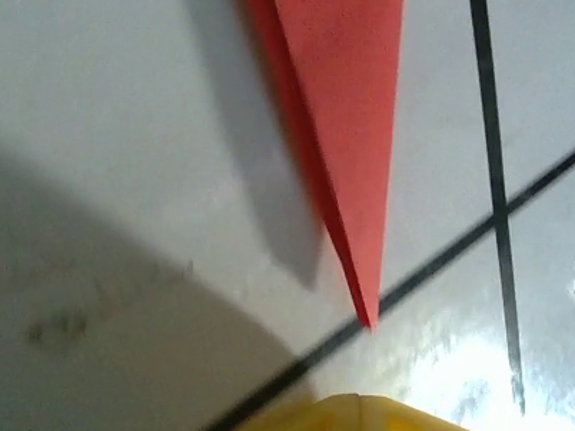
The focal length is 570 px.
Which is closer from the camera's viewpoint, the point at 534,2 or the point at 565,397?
the point at 534,2

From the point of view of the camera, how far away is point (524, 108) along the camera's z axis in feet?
0.327

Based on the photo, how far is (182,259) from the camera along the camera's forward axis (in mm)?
70

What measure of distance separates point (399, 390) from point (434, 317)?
0.049 feet

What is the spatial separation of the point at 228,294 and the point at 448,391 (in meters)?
0.060

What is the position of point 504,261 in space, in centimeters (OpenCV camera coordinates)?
(4.4, 0.9, 11.0)

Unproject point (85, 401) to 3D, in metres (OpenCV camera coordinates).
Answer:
(-0.023, 0.022, 0.068)

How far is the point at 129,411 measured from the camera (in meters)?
0.072

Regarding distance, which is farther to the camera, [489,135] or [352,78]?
[489,135]

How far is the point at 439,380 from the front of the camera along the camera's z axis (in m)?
0.109

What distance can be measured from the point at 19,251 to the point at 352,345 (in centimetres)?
5.2

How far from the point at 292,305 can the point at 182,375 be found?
18mm

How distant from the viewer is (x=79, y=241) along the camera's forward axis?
0.063 m

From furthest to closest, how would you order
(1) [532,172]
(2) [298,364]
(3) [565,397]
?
(3) [565,397] > (1) [532,172] > (2) [298,364]

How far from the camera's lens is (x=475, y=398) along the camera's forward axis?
118mm

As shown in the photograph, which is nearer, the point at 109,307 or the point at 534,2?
the point at 109,307

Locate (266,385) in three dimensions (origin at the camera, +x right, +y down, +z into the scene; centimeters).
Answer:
(-0.3, 2.5, 8.4)

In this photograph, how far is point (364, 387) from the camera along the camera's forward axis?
0.315 ft

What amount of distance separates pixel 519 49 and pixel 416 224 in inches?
1.41

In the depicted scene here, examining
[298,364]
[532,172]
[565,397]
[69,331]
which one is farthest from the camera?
[565,397]

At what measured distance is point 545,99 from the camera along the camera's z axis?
0.337ft

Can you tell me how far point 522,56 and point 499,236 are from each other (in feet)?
0.112

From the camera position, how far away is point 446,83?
3.43 inches
